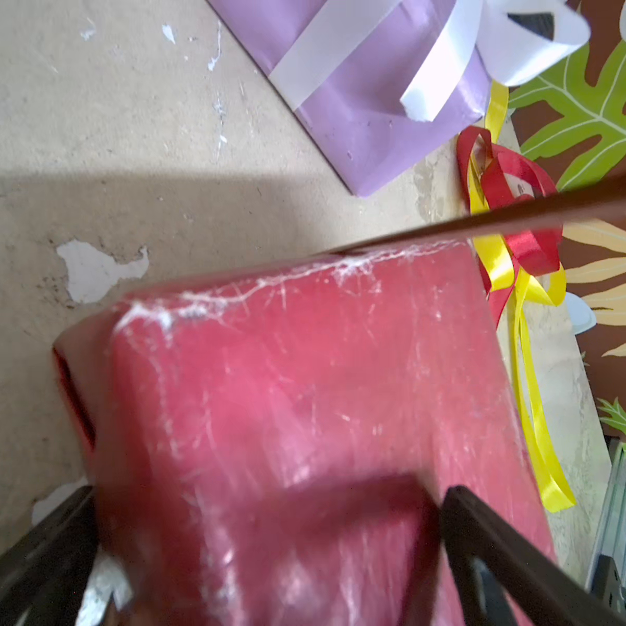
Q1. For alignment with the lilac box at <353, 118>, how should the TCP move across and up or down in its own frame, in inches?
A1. 1.6 inches right / 3.5 inches up

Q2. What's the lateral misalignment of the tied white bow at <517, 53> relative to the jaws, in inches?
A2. 4.1 inches right

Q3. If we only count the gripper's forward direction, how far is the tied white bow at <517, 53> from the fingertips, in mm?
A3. 121 millimetres

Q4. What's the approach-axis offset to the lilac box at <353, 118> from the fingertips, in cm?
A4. 14.1 centimetres

